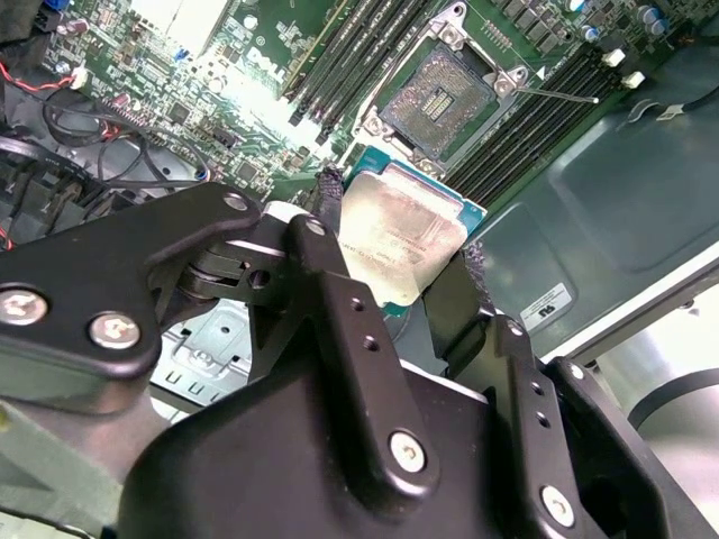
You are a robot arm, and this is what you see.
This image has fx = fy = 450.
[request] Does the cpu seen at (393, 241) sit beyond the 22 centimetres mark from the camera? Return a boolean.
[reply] False
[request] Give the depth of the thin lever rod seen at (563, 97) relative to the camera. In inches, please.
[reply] 11.2
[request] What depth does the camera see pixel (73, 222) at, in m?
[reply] 0.265
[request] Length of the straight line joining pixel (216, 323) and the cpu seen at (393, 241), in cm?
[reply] 19.1
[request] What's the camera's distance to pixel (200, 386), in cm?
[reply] 33.7
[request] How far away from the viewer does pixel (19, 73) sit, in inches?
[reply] 10.6
